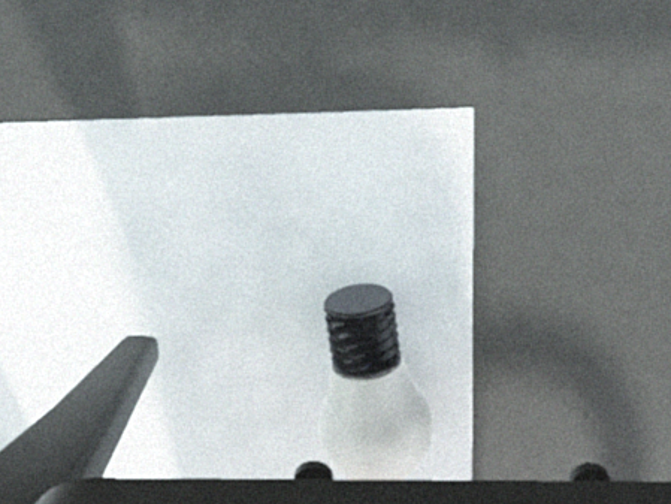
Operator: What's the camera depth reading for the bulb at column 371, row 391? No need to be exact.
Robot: 6 inches.
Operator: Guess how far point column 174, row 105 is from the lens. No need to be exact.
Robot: 6 inches.
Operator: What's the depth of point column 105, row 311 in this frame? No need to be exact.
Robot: 6 inches.
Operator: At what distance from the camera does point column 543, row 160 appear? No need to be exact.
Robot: 6 inches.
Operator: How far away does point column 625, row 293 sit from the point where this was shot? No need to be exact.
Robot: 6 inches.
